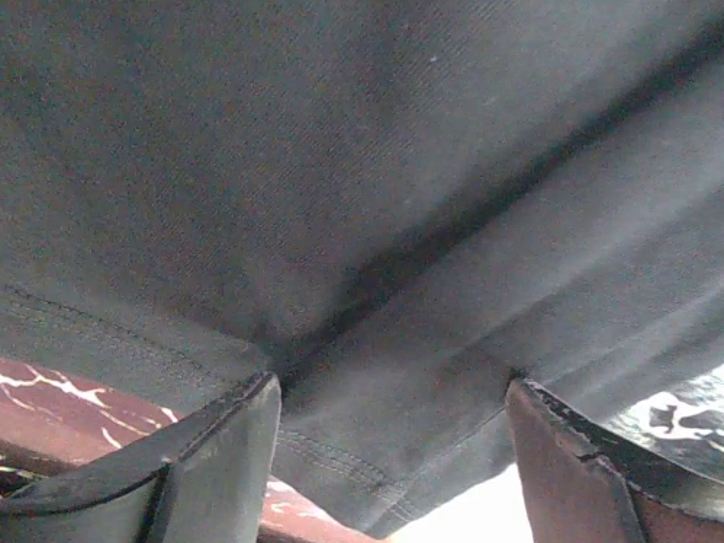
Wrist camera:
1. Fingertips to the black cloth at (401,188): how far? (in cm) Don't use digits.
Six centimetres.
